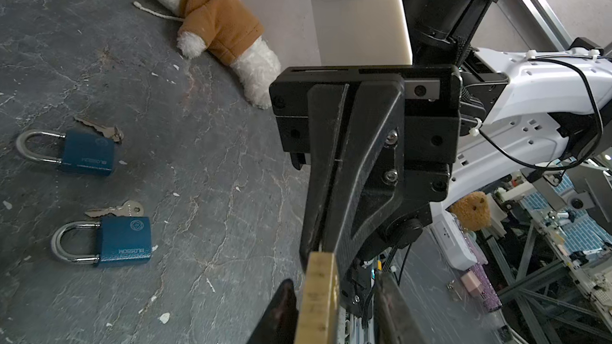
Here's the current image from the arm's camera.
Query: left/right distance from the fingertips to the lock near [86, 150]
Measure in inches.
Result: left by 8.6 inches
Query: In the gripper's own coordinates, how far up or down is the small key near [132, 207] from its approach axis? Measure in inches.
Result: down by 3.5 inches
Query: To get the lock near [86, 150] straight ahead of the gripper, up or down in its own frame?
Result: down
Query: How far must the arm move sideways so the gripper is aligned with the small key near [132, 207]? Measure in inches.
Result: left by 7.3 inches
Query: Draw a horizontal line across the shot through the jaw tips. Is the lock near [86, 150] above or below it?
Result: above
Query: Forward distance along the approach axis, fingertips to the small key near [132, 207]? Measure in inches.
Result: about 5.8 inches
